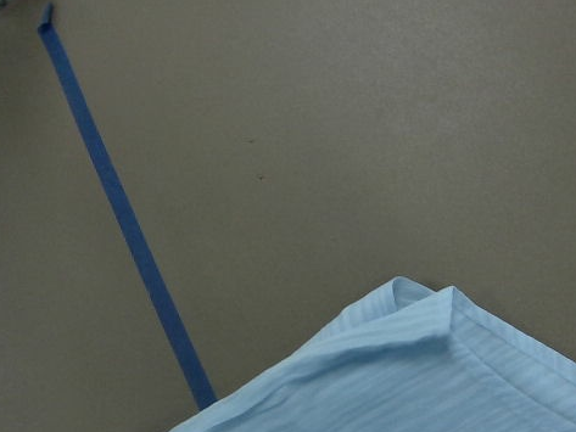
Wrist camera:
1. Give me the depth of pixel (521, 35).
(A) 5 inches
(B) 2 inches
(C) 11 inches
(C) 11 inches
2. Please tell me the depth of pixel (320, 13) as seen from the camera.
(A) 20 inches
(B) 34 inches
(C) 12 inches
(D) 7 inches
(C) 12 inches
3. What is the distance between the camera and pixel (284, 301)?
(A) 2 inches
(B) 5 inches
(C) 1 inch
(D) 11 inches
(D) 11 inches
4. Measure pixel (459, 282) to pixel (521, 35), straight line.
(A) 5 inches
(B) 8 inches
(A) 5 inches
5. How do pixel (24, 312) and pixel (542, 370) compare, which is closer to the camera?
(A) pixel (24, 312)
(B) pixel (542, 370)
(B) pixel (542, 370)
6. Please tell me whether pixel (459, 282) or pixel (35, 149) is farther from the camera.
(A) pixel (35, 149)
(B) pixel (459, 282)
(A) pixel (35, 149)
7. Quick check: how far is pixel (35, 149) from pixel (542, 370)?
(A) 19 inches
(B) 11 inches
(B) 11 inches
